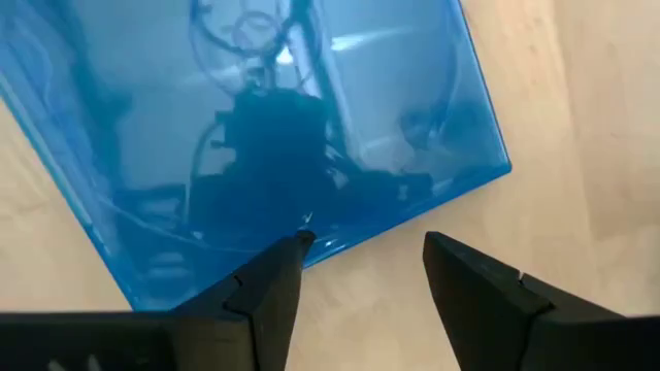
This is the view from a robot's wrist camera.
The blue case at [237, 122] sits 5.7 cm from the gripper's fingertips.
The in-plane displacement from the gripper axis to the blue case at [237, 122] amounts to 4.1 cm to the left and 3.7 cm up.
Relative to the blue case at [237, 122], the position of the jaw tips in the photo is lower.
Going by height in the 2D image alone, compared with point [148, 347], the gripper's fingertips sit higher.
